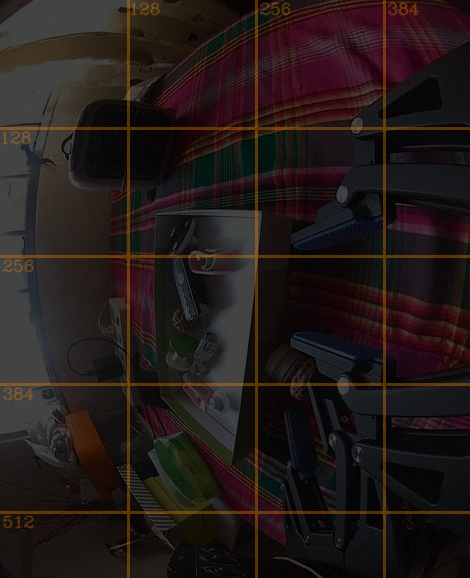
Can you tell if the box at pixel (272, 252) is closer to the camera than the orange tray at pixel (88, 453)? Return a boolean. True
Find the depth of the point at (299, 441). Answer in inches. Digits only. 5.5
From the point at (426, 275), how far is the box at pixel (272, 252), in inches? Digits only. 3.9
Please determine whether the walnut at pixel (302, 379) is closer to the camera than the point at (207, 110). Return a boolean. True
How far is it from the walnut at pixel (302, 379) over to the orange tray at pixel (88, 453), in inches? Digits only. 22.3
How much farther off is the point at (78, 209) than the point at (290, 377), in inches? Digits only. 12.0
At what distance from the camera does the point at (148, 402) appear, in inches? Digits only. 16.6
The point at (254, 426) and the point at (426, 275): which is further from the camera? point at (254, 426)
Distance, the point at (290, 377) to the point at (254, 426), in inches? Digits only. 3.3
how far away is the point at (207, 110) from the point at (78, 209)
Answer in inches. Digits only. 16.7
